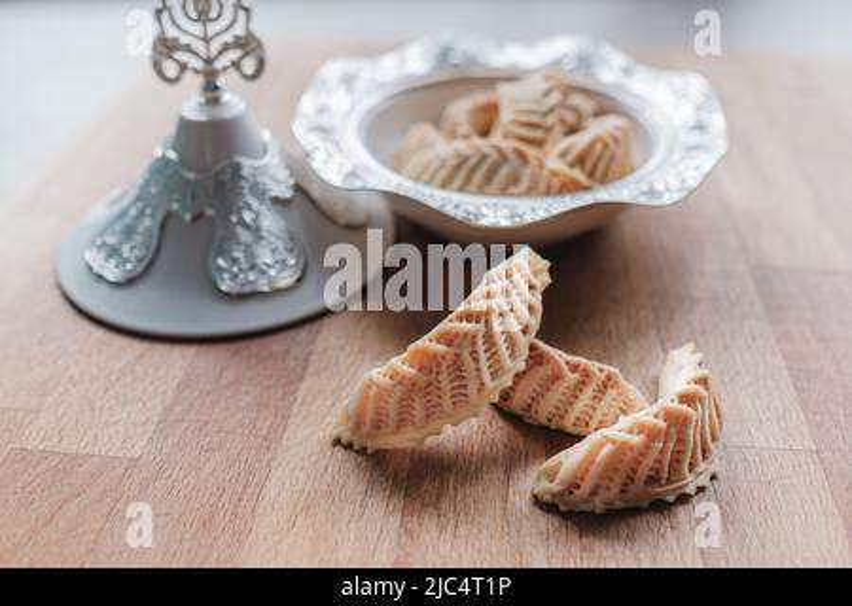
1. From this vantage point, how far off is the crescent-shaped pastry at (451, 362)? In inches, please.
20.5 in
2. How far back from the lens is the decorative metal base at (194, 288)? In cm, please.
60.1 cm
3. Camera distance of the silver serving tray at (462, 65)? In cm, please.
71.4 cm
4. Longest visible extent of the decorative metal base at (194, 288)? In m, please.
0.123 m
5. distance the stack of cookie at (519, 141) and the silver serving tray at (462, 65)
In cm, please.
8.5 cm
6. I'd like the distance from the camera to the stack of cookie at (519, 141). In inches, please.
25.3 in
